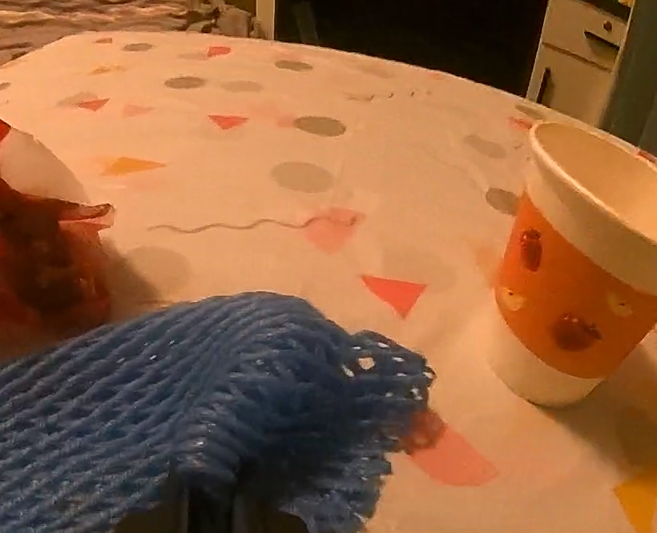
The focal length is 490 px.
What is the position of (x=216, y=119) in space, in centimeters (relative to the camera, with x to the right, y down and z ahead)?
(-6.6, -9.5, 30.2)

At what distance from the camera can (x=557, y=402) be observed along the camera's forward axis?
0.162 metres

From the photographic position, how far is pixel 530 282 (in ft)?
0.495

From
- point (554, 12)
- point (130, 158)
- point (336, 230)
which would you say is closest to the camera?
point (336, 230)

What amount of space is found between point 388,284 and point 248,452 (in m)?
0.106

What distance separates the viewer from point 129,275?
0.179m

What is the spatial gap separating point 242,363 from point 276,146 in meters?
0.186

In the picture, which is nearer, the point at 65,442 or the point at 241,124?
the point at 65,442

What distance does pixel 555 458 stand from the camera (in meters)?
0.146

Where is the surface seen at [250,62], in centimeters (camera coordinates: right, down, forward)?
(-5.9, -18.1, 40.8)

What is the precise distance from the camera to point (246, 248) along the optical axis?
20.1 centimetres

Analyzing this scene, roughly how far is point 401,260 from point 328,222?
3.7 cm

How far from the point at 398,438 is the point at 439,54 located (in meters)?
1.406

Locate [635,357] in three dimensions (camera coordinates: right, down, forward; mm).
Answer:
(143, 32, 193)

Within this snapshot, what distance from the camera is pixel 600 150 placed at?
15.6 centimetres

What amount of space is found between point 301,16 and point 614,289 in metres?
1.466

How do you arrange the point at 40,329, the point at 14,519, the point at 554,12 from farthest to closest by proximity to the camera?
the point at 554,12, the point at 40,329, the point at 14,519

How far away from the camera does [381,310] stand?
0.607ft

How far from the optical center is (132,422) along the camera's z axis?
11.2 cm

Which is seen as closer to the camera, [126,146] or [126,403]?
[126,403]

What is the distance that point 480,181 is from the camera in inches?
11.29

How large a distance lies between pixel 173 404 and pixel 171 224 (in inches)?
4.33

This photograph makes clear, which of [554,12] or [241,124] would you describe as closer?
[241,124]
